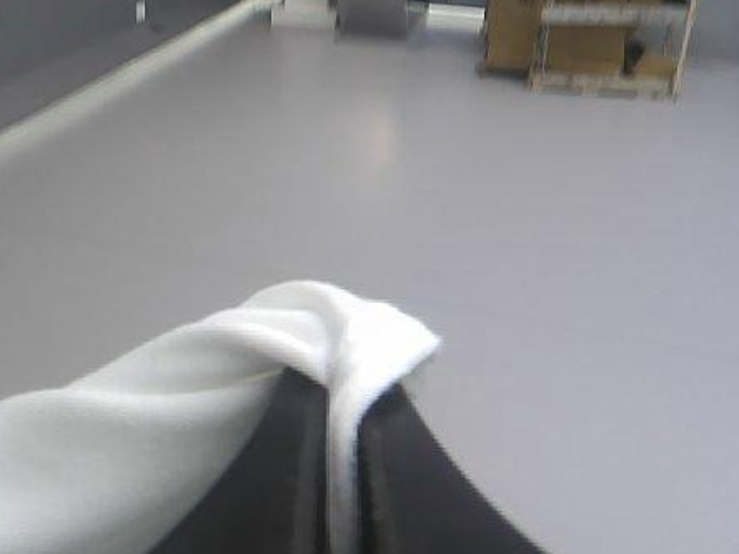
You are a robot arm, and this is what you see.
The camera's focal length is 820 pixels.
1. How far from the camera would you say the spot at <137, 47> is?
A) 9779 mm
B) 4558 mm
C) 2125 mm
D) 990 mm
B
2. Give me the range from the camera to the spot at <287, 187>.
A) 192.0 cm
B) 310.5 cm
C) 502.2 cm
B
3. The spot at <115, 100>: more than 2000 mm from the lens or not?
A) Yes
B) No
A
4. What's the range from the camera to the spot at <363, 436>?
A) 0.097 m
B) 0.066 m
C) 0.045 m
A
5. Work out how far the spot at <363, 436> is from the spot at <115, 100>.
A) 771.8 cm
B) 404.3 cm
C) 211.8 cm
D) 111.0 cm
B
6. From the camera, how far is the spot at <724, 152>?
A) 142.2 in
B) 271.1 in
A
